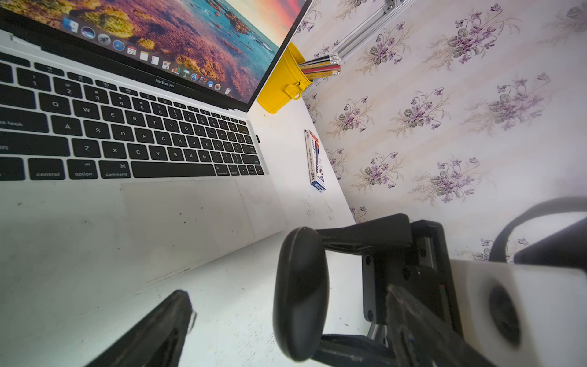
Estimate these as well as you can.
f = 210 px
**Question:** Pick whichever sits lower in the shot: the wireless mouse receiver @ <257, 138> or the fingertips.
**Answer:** the fingertips

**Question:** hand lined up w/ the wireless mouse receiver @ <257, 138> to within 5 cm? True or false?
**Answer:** false

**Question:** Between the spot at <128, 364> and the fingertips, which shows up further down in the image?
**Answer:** the spot at <128, 364>

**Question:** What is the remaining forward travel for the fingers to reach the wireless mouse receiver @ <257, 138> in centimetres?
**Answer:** 32.1 cm

